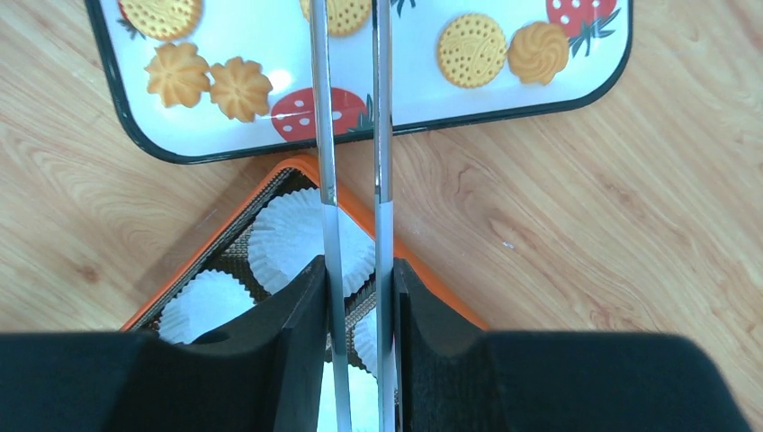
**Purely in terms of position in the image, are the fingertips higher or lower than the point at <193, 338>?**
higher

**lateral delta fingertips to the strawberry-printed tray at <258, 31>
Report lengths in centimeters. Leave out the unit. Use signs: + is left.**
7.6

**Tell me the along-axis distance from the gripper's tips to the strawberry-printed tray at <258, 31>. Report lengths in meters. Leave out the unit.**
0.183

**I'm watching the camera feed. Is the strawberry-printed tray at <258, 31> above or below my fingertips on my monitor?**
above

